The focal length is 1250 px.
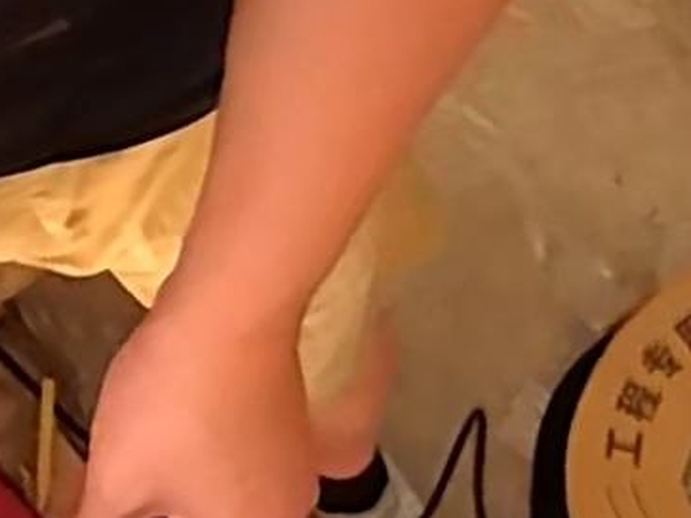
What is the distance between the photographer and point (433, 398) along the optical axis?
1353mm

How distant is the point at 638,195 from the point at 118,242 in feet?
3.012

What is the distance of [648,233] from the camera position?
1.404 m

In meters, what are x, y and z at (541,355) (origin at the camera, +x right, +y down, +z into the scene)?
(0.217, 0.106, 1.369)

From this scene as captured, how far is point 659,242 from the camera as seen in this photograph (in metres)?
1.398

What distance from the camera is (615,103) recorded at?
146.1 cm

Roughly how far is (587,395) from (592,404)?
0.55 inches

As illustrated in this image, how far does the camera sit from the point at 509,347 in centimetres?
137.8

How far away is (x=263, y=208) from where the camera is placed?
0.413m

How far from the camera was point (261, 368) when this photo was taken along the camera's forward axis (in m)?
0.437

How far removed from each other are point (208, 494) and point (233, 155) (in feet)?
0.401

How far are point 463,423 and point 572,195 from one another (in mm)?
298

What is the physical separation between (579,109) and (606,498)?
0.488 metres

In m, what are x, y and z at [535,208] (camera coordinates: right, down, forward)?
(0.218, -0.057, 1.426)

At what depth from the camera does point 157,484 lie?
0.441 m

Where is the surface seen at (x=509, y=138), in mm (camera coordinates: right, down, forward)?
(191, -140, 1462)

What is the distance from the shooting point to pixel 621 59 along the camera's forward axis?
4.837ft

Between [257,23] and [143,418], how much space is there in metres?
0.143
